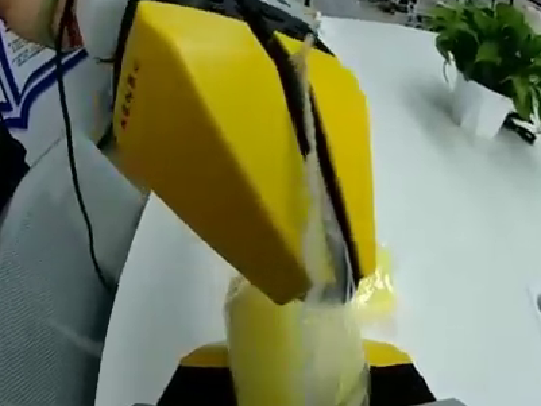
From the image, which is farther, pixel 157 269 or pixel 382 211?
pixel 382 211

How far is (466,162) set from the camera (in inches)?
18.17

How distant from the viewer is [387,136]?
51.5cm

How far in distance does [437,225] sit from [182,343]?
372mm

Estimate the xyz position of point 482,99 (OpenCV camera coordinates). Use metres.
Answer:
(0.441, -0.229, 0.453)

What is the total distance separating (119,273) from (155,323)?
0.111 metres

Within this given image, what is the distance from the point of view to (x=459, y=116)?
54.2cm

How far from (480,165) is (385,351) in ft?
1.812

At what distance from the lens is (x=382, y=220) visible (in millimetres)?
376

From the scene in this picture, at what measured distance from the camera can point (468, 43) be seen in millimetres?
410

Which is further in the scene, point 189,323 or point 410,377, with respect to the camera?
point 189,323

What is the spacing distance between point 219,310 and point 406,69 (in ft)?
2.967

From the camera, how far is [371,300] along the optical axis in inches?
10.18

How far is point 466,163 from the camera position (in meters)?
0.459

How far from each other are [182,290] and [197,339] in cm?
6.5

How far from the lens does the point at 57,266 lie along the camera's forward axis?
0.861 ft

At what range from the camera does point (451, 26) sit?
43.9 cm

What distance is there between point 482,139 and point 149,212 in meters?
0.701

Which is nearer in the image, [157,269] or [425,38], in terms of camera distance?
[157,269]

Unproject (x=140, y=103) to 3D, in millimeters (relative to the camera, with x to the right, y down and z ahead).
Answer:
(-23, -18, 45)

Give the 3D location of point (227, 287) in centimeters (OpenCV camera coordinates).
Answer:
(-5.2, 9.9, 32.2)

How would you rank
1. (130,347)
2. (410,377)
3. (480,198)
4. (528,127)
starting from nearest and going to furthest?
1. (410,377)
2. (130,347)
3. (480,198)
4. (528,127)

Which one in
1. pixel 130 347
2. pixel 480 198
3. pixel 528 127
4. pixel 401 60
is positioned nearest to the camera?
pixel 130 347
